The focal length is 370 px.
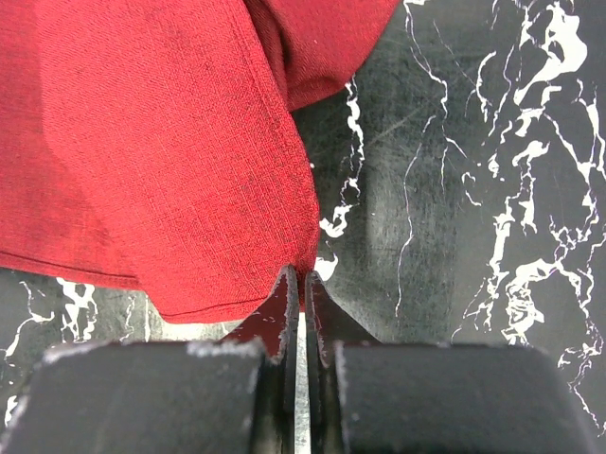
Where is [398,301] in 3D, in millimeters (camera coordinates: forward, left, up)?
(248, -61, -47)

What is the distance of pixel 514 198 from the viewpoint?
234mm

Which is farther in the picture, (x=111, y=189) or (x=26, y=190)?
(x=26, y=190)

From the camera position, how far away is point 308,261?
0.567ft

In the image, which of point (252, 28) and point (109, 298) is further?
point (109, 298)

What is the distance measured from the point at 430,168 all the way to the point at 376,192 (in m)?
0.037

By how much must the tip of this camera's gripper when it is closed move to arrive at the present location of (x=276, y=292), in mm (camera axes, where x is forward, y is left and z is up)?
(-33, 8, 0)

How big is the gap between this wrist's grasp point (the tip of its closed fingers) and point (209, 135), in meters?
0.079

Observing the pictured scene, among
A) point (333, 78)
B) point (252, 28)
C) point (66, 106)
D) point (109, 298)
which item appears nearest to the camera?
point (252, 28)

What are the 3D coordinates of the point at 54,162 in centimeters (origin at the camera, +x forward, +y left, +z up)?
(24.2, 16.7, 4.6)

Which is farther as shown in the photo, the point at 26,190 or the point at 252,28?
the point at 26,190

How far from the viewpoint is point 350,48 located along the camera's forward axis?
0.210 metres

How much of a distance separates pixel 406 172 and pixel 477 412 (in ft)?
0.710

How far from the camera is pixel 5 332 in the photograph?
26.4 cm

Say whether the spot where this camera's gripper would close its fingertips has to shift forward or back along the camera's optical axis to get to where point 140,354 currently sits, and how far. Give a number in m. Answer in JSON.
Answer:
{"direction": "back", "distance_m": 0.115}

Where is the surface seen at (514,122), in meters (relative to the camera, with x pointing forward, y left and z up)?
(0.226, -0.128, 0.067)

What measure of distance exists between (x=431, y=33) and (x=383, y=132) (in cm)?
6.4

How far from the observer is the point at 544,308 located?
24.4 centimetres

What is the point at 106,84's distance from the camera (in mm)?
172

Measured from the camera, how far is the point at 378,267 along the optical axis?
0.244 meters

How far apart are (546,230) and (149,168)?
0.785ft

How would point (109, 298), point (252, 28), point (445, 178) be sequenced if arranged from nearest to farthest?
point (252, 28) < point (445, 178) < point (109, 298)

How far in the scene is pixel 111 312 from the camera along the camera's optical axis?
0.847 feet

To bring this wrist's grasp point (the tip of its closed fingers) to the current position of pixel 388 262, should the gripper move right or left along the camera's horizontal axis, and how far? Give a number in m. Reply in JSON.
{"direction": "right", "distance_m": 0.056}

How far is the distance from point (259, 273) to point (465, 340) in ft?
0.513

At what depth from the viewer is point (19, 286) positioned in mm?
258

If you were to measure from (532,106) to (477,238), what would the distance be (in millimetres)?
87
